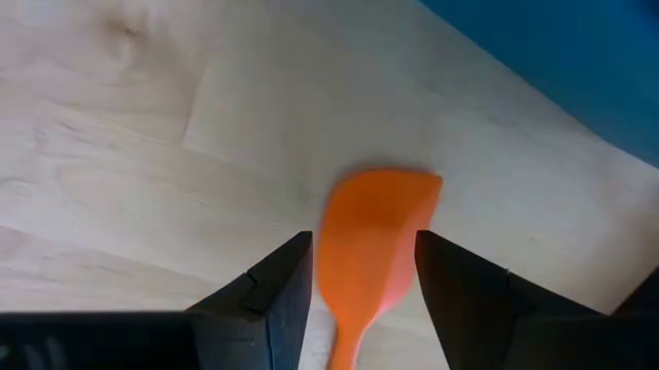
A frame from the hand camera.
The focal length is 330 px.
[request] Checking: how far is point <164, 29> from my camera right now?
[reply] 10.2 centimetres
[request] Which is farther from the spot the photo was taken from, point <411, 285> or point <106, 42>?
[reply] point <411, 285>
[request] How far does point <100, 82> lie from the point of view of this shot?
[reply] 10.6 centimetres
[request] Guess how far point <402, 353> is from the lens.
[reply] 18.0 centimetres
[request] Tell me the distance between point <164, 29> and point <106, 42>.
[reply] 1.8 centimetres
